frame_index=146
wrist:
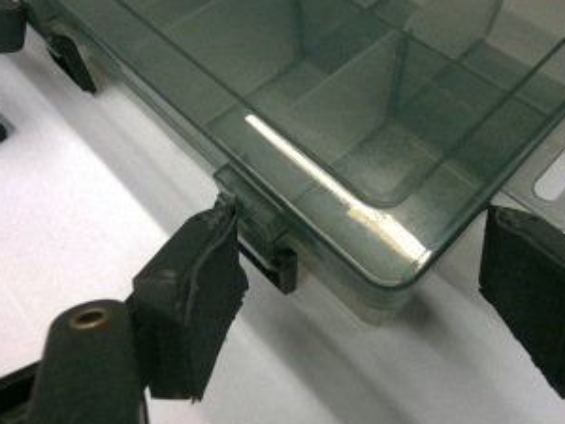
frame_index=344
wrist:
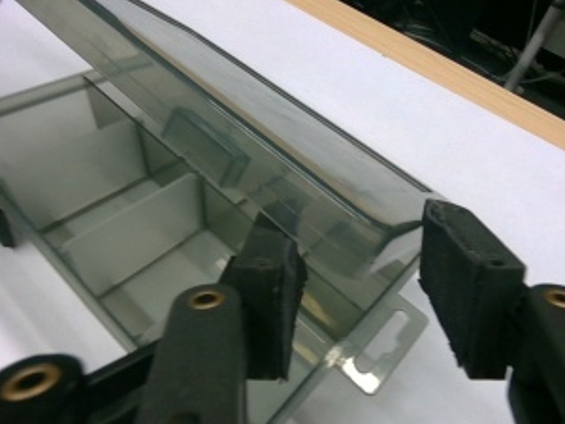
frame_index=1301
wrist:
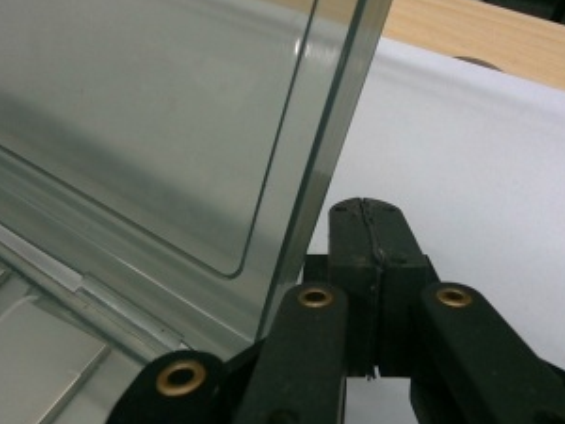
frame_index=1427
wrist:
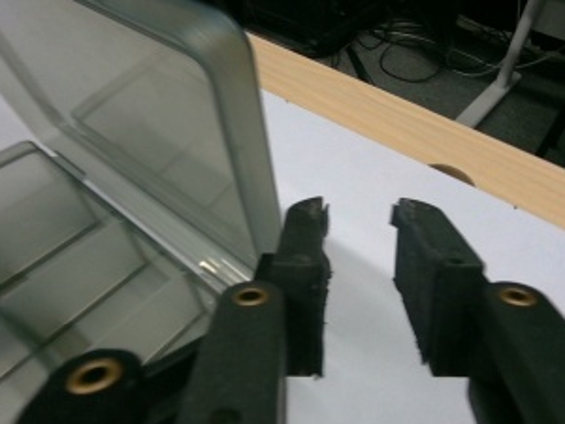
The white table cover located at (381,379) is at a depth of 197 mm.
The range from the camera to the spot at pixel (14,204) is 223 mm.
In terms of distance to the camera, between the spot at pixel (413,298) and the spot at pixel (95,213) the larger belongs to the spot at pixel (95,213).
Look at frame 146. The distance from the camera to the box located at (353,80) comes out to 109 mm.
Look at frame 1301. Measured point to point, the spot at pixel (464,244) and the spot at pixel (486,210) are 18 mm apart.
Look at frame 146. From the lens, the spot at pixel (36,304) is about 135 mm away.
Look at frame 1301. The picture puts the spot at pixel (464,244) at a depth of 139 mm.
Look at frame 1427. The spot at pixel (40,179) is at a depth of 272 mm.
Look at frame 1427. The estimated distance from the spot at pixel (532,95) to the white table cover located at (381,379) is 1629 mm.
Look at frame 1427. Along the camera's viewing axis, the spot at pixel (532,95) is 1451 mm out.
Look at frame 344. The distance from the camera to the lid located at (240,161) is 89 mm.
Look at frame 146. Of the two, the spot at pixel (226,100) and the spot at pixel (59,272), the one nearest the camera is the spot at pixel (226,100).
